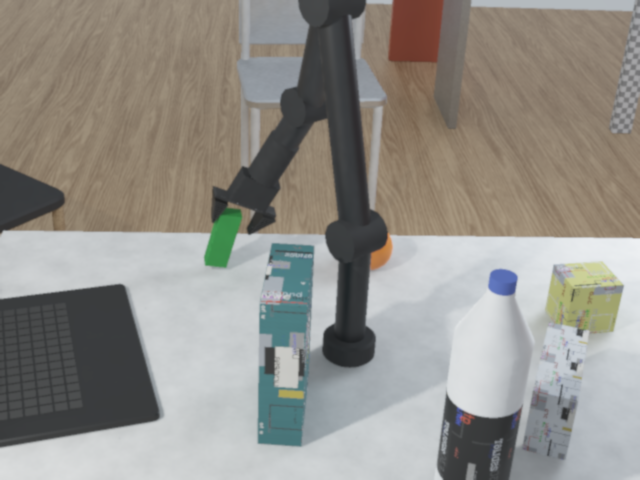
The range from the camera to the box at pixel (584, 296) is 1.43 metres.
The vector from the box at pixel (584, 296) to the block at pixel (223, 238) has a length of 0.58 metres.
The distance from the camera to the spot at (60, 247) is 1.64 metres.
